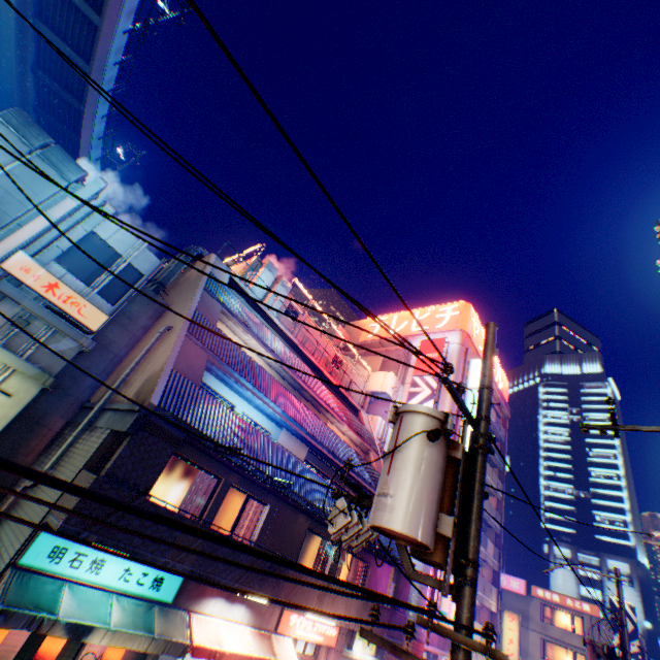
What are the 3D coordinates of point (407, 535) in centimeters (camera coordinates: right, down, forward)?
(94, 248, 398)

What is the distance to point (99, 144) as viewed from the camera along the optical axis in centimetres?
2836

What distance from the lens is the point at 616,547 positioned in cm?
5462

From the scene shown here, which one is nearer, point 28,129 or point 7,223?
point 7,223

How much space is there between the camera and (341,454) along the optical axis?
61.3 ft

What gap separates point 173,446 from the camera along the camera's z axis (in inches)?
376

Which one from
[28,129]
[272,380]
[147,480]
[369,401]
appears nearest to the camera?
[147,480]

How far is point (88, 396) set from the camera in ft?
41.2

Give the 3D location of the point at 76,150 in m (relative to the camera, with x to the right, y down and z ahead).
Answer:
(-20.91, -14.86, 27.25)

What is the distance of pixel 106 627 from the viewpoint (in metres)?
8.01

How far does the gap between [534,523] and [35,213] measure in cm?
8157

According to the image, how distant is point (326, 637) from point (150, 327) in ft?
50.9

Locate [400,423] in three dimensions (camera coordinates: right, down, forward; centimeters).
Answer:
(99, 130, 460)

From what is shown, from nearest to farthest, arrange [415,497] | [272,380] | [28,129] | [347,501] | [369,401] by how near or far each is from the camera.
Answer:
1. [415,497]
2. [347,501]
3. [28,129]
4. [272,380]
5. [369,401]

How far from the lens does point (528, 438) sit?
72.8 metres

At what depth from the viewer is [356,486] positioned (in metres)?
5.09

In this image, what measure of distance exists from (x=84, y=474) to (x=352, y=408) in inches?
828

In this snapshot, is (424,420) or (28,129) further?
(28,129)

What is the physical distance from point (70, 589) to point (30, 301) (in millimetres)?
7582

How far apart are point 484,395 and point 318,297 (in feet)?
237

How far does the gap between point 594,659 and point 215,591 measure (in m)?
14.5

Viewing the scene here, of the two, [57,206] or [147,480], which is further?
[57,206]

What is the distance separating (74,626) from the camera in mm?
7578
